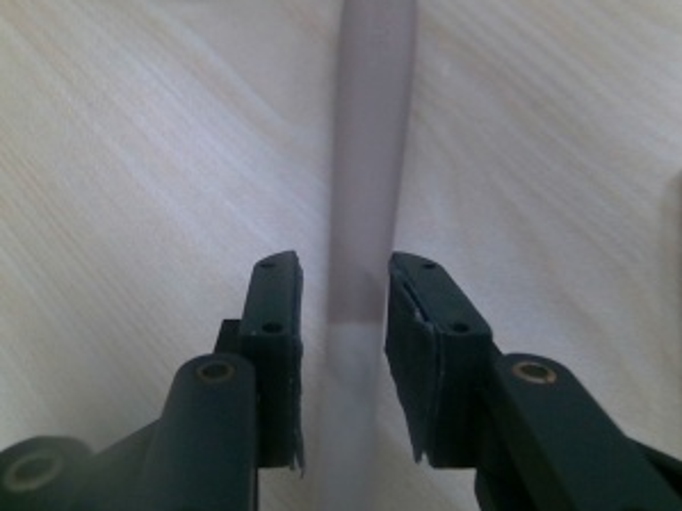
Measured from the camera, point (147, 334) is 0.13 metres away.
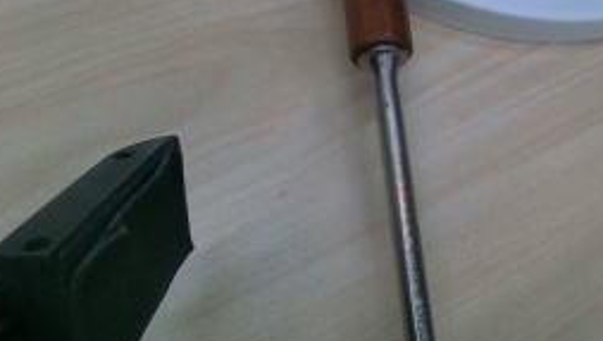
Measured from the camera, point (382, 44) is 0.13 metres away.
